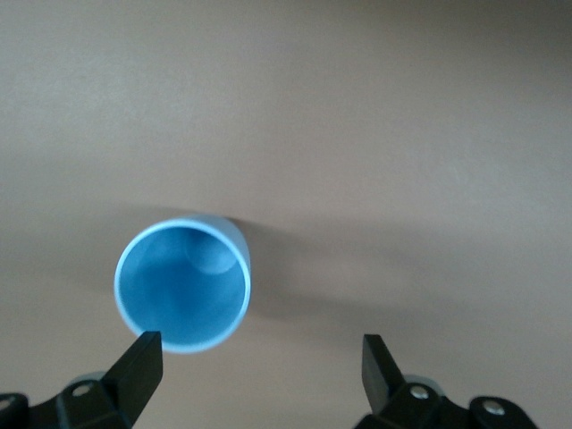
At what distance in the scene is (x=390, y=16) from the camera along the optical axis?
11.06 inches

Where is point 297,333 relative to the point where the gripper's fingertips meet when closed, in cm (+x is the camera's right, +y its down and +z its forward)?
(1.9, 4.8, 15.2)

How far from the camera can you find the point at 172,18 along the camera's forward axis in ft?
0.898

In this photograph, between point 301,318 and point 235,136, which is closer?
point 235,136

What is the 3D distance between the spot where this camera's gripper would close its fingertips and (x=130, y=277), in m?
0.101

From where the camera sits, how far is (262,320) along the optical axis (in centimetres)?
31.3

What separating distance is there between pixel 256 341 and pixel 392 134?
221mm

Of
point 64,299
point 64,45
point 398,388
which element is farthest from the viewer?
point 64,299

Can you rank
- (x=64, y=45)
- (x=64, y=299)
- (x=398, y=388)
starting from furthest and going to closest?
(x=64, y=299) → (x=64, y=45) → (x=398, y=388)

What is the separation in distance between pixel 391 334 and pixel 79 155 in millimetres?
316

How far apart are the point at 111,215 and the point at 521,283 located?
37.5cm

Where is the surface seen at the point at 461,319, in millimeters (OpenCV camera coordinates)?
(162, 97, 321)

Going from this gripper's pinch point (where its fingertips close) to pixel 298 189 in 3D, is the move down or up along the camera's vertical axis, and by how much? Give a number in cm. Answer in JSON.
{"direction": "up", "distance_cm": 8.3}

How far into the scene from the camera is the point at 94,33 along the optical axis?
273mm

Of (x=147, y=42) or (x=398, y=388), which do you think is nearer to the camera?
(x=398, y=388)

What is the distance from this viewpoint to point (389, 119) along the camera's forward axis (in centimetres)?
29.3

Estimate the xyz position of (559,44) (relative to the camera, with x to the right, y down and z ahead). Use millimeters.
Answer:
(228, -145, 290)

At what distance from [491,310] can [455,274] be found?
0.051 meters

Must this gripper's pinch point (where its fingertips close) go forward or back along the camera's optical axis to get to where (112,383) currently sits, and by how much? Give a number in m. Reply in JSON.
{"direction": "back", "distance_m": 0.051}

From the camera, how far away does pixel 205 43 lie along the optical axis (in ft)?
0.911

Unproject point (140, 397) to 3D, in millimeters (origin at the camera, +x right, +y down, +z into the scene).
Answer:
(-55, 68, 129)

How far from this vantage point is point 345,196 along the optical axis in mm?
300

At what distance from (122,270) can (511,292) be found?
0.330 meters

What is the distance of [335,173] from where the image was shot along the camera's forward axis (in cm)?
29.7

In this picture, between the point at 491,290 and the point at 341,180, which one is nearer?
the point at 341,180

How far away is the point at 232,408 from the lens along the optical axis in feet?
1.063

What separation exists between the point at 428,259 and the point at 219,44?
0.845 ft
